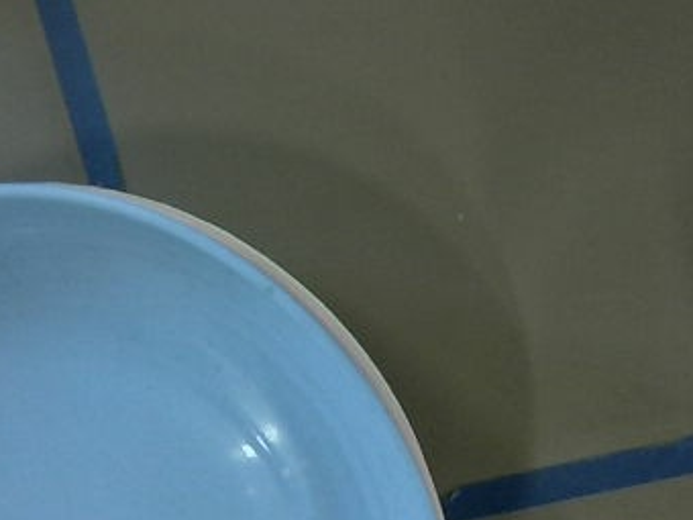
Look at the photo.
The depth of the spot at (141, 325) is 24.9 cm.
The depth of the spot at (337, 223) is 24.9 cm.
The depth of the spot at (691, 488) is 24.0 cm.
